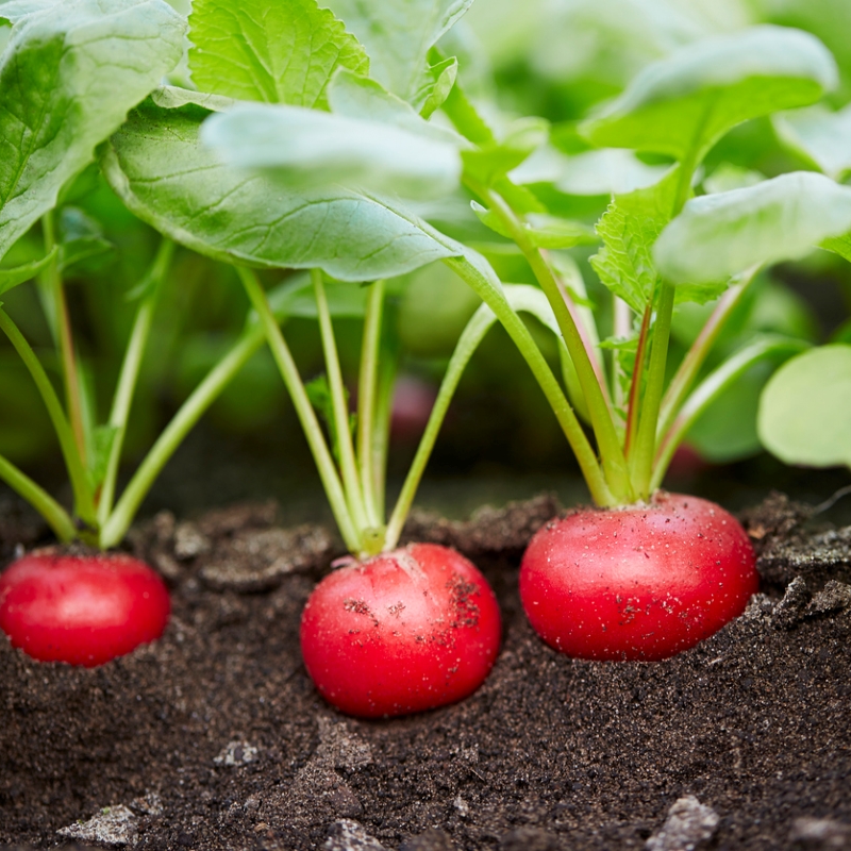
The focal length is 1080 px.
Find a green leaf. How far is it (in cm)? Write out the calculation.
Pixel: (256, 209)
Endpoints: (103, 154), (452, 254)
Size in pixels = sqrt((452 - 103)**2 + (254 - 154)**2) = 363 px
Actual size ~ 5.1 cm
Distance = focal length * actual size / size in pixels = 1080 * 5.1 / 363 = 15.2 cm
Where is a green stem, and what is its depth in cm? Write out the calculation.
Pixel: (577, 353)
Endpoints: (495, 193), (630, 497)
Size in pixels = sqrt((630 - 495)**2 + (497 - 193)**2) = 333 px
Actual size ~ 4.9 cm
Distance = focal length * actual size / size in pixels = 1080 * 4.9 / 333 = 15.9 cm
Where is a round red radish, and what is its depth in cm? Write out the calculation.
Pixel: (636, 580)
Endpoints: (521, 597), (754, 559)
Size in pixels = sqrt((754 - 521)**2 + (597 - 559)**2) = 236 px
Actual size ~ 3.4 cm
Distance = focal length * actual size / size in pixels = 1080 * 3.4 / 236 = 15.6 cm
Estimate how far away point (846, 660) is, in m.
0.15
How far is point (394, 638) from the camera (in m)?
0.16
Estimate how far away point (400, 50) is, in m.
0.17
